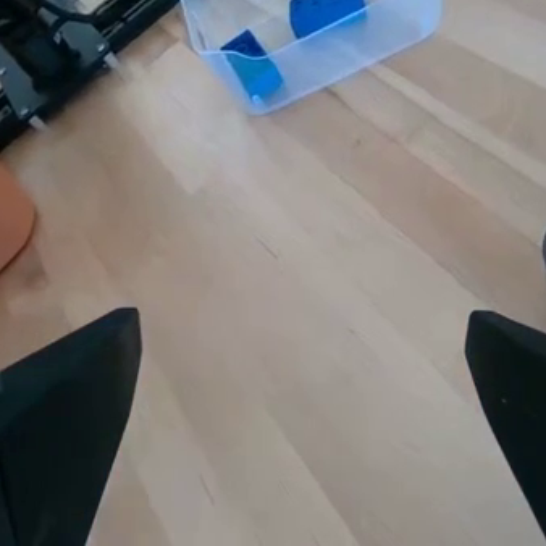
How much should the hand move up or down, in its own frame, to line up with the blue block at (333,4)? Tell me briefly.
That's 0.098 m up, gripper frame.
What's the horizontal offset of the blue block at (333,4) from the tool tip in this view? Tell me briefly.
0.060 m to the right or so.
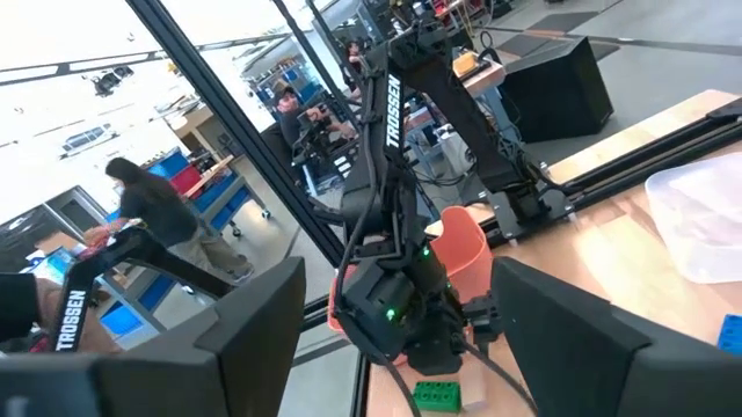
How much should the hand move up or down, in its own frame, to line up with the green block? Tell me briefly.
That's 0.344 m down, gripper frame.
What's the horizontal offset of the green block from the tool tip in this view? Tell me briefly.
0.076 m to the right or so.
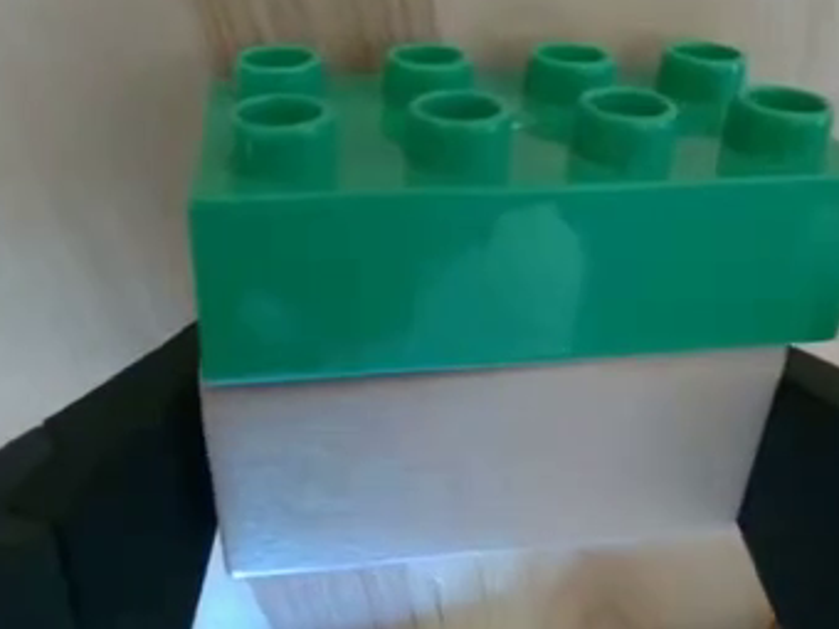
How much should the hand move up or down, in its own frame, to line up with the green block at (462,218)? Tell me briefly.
That's 0.032 m up, gripper frame.
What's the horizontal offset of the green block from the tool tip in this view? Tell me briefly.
0.005 m to the left or so.
